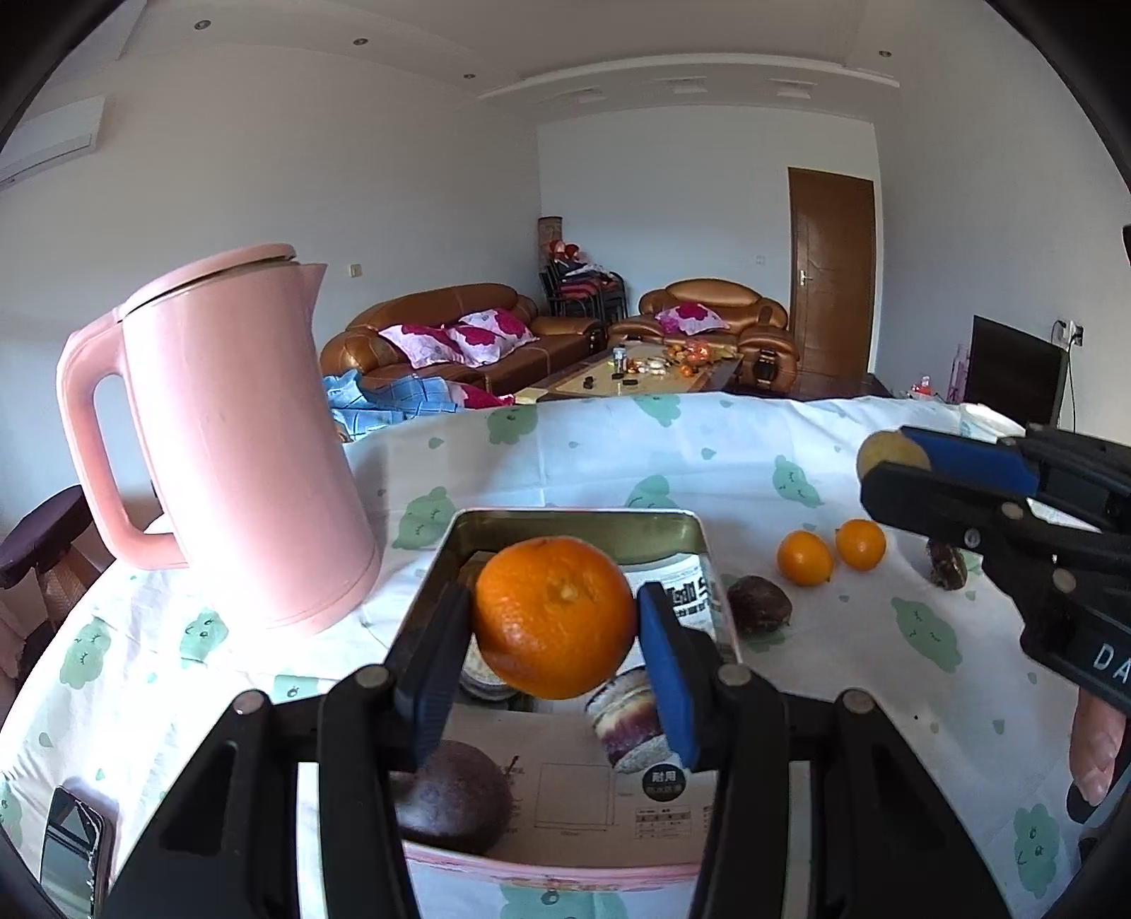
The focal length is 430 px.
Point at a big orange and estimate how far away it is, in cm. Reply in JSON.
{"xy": [555, 607], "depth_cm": 10.3}
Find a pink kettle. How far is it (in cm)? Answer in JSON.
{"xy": [213, 355], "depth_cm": 15.9}
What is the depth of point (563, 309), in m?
3.90
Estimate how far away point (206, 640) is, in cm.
21.3
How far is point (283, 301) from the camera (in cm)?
18.5
